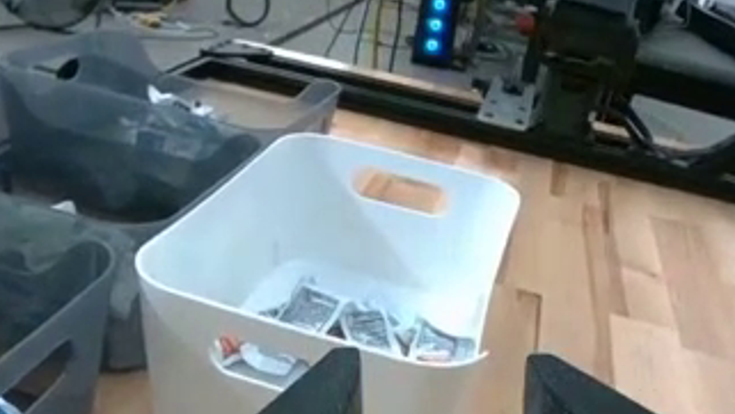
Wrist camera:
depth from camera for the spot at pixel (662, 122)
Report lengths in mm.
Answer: roughly 863 mm
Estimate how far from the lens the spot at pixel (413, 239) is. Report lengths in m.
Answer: roughly 0.469 m
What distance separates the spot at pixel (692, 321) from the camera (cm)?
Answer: roughly 51.8 cm
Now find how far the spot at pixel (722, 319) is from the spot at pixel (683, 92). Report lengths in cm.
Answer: roughly 57.7 cm
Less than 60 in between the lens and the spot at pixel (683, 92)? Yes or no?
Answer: yes
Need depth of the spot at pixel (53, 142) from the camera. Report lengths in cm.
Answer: roughly 52.8 cm
